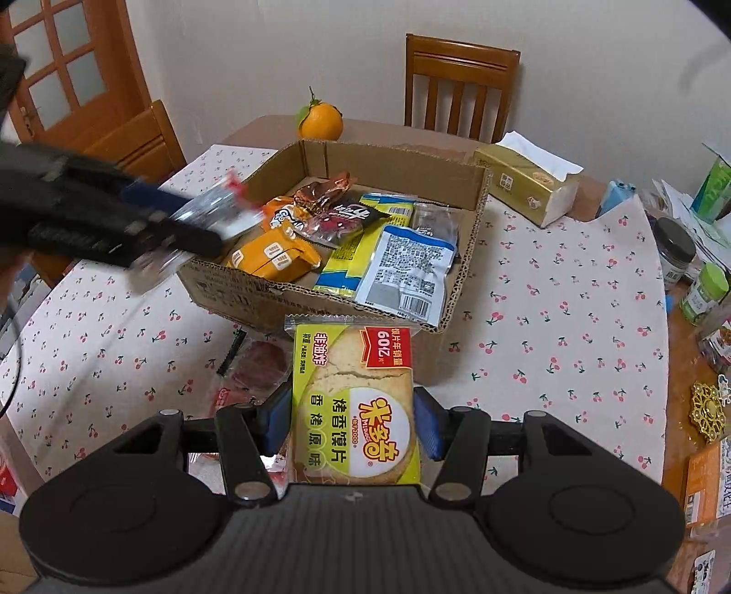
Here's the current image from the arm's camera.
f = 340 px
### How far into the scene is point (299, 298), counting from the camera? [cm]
23.7 centimetres

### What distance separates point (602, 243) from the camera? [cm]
36.1 centimetres

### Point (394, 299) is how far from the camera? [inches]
11.1 inches

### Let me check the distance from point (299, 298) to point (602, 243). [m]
0.401 metres

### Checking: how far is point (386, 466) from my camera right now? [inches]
4.6 inches

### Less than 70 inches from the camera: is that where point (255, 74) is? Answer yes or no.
Yes

